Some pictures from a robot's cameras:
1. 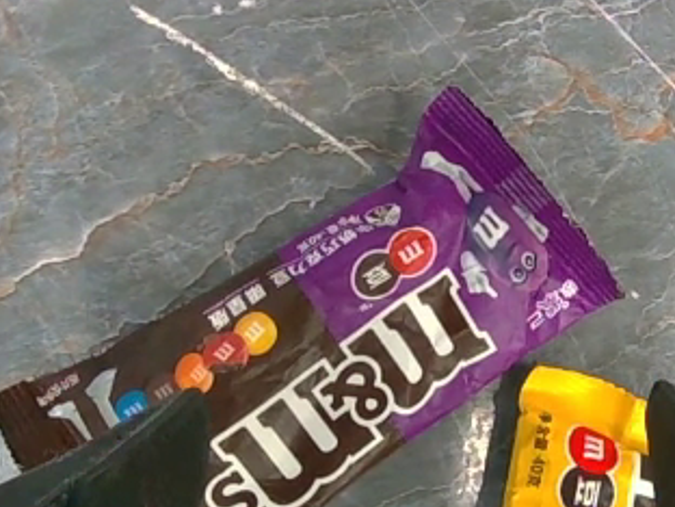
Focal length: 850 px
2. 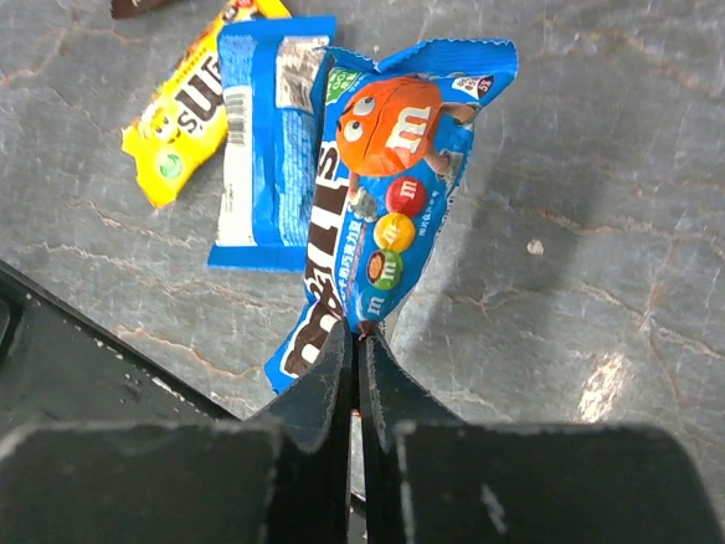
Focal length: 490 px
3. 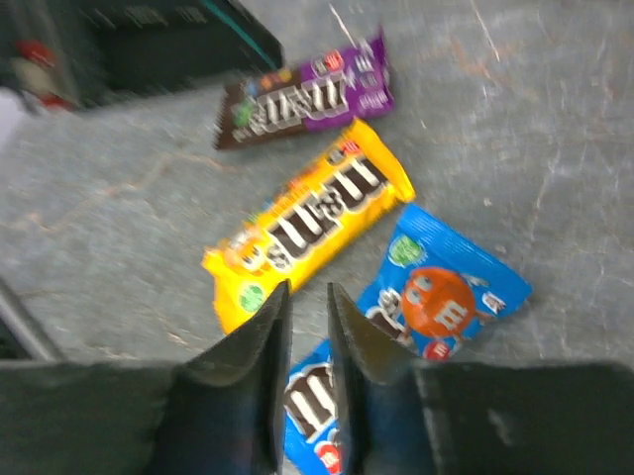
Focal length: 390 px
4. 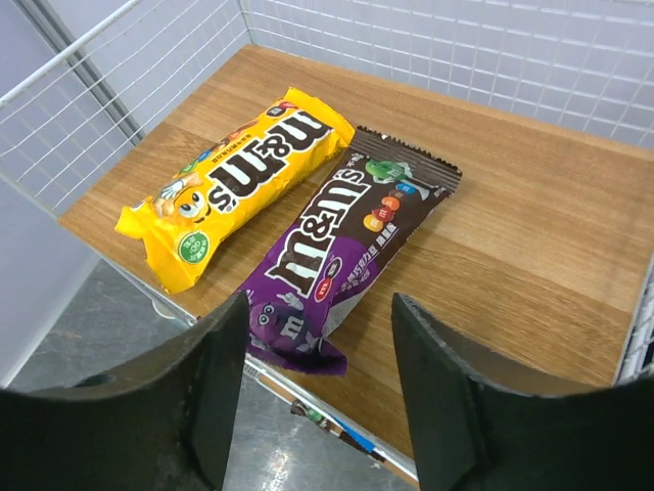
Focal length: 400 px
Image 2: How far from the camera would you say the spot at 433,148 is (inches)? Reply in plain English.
Around 4.8in.

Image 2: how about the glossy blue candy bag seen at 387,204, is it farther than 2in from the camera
Yes.

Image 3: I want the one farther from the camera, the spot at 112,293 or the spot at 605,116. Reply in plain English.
The spot at 112,293 is further away.

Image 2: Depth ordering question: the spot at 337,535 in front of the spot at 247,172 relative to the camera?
Yes.

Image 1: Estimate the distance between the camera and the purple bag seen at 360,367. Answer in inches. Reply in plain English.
That's 7.3in.

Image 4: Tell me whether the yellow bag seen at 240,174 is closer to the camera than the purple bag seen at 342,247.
No.

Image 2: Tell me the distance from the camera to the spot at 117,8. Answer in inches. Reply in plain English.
Estimated at 12.3in.

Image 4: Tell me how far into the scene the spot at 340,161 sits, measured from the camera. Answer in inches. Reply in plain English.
It's 8.3in away.

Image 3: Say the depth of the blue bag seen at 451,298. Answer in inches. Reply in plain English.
It's roughly 6.4in from the lens.

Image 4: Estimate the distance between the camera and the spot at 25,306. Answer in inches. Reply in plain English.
The spot at 25,306 sits about 28.4in away.

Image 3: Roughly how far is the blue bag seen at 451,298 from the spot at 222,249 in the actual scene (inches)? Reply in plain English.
Just about 5.2in.

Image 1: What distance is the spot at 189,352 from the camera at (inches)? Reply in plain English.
Maybe 7.1in.

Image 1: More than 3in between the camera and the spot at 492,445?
Yes.

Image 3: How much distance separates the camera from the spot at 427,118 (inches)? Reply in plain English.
9.1in, roughly.

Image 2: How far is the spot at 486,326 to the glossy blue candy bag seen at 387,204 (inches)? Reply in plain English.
Best guess: 5.0in.

